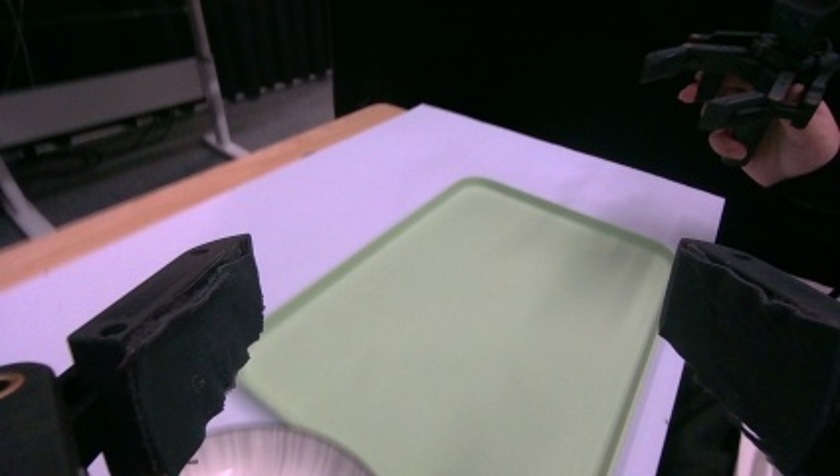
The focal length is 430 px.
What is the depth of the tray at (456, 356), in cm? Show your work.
Real size ~ 27.1 cm
Opposite edges: (317, 282), (632, 401)
Size in pixels = sqrt((632 - 317)**2 + (401 - 282)**2) = 337 px
Distance from the camera = focal length * real size / size in pixels = 430 * 27.1 / 337 = 34.6 cm
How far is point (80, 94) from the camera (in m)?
1.479
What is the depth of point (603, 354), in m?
0.354
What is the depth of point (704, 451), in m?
0.312
